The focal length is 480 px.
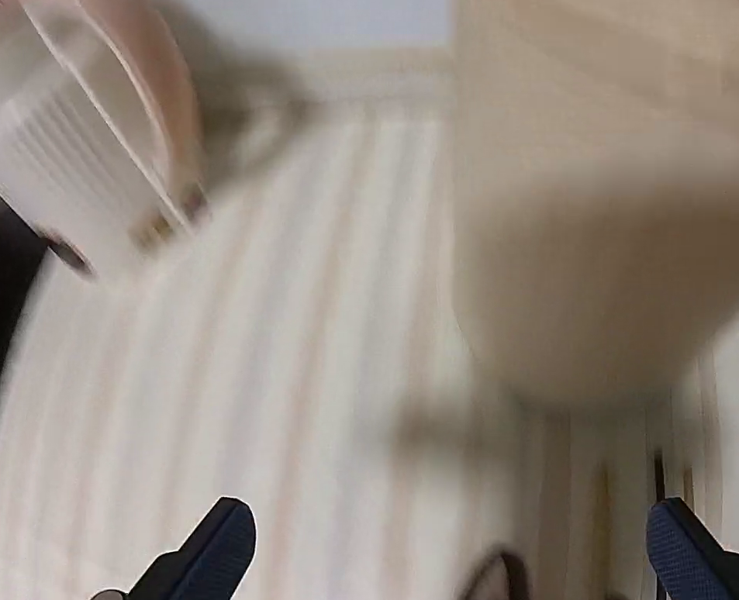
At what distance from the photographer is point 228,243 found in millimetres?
349

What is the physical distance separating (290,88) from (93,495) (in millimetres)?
354

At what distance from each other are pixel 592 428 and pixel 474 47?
211 millimetres

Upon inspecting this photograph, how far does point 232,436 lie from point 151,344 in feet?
0.33

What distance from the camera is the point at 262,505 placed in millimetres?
253

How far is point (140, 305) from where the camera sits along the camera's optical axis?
34.1 cm

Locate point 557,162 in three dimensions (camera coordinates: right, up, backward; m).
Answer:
(0.047, 0.037, -0.113)

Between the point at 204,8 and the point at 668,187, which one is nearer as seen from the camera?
the point at 668,187

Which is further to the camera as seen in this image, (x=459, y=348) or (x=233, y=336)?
(x=233, y=336)

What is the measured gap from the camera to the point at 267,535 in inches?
9.59

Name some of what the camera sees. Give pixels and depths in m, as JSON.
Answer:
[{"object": "beige utensil holder", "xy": [639, 168], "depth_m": 0.096}, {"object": "white dish rack", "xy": [81, 130], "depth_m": 0.247}]

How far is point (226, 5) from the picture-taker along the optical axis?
0.32 metres

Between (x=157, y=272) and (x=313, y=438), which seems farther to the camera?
(x=157, y=272)

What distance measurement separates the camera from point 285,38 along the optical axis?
34.4cm

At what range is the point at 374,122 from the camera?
38.1cm

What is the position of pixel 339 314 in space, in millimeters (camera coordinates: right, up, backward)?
(-19, -9, -302)

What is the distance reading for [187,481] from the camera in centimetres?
26.9

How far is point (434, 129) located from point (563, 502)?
0.29 metres
